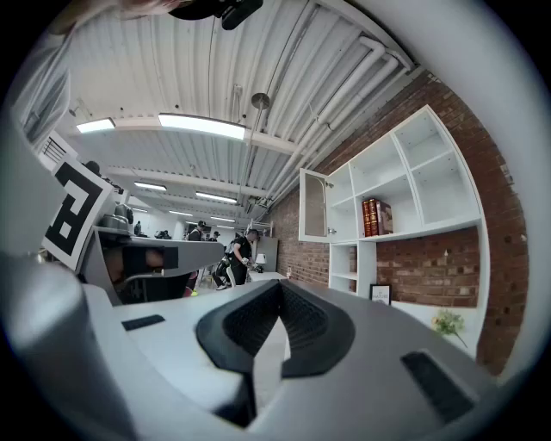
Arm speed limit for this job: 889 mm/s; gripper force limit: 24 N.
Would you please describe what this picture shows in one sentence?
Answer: A wide-angle view from a gripper shows an indoor workspace with a white shelving unit against a wall, people in the background, and a white ceiling with pipes and bright lights.
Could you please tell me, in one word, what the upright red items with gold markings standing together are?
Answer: Books
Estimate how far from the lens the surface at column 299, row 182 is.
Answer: 258 cm
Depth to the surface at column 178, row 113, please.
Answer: 137 cm
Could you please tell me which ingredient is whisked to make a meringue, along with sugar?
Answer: Egg whites
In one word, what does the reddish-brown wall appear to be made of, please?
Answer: Brick
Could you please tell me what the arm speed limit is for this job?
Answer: The arm speed limit is 889 mm/s.
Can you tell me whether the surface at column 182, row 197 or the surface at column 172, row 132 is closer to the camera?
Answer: The surface at column 172, row 132
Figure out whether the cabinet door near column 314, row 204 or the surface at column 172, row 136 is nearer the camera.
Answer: The cabinet door near column 314, row 204
